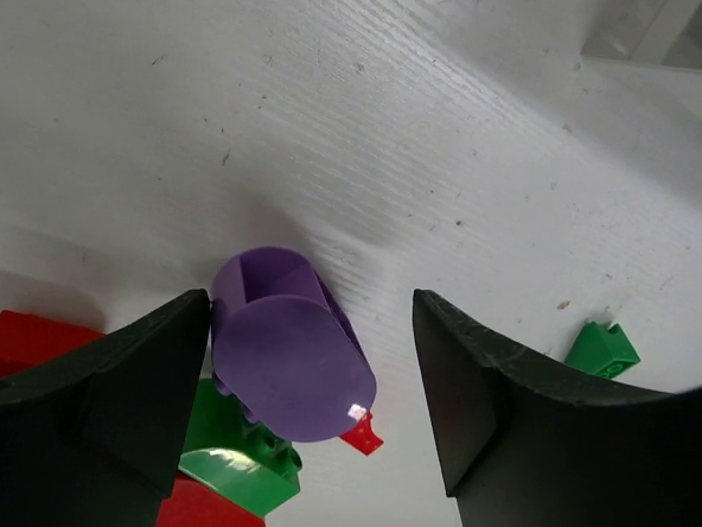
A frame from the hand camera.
> From the jaws, how far left or right is the red brick at column 14, row 342? A rough figure will do.
left 3 inches
> how far r the fingers from the purple rounded lego at column 287, row 361
A rough figure will do.
approx. 1 inch
